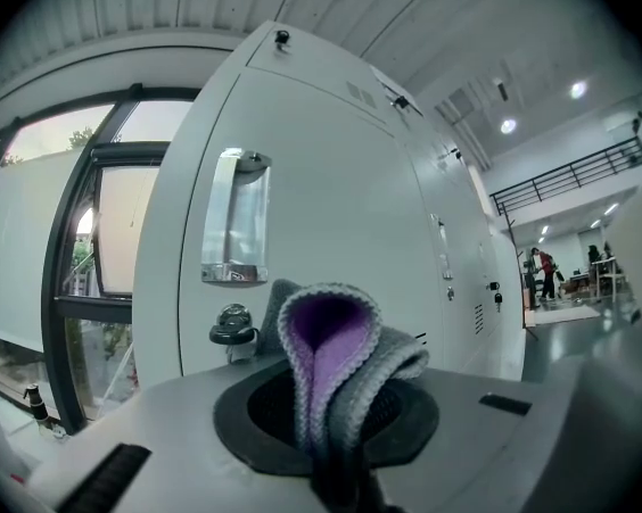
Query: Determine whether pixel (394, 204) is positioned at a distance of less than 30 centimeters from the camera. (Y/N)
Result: Y.
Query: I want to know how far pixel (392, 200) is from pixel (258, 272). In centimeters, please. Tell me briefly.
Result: The actual distance between pixel (392, 200) and pixel (258, 272) is close to 17.7 centimeters.
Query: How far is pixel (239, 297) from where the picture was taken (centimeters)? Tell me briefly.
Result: The range from the camera to pixel (239, 297) is 9.8 centimeters.
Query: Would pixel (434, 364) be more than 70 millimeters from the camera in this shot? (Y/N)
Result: Y.
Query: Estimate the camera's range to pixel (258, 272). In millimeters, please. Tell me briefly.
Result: Pixel (258, 272) has a depth from the camera of 107 millimeters.
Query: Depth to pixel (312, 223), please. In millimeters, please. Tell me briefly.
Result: The estimated depth of pixel (312, 223) from the camera is 136 millimeters.
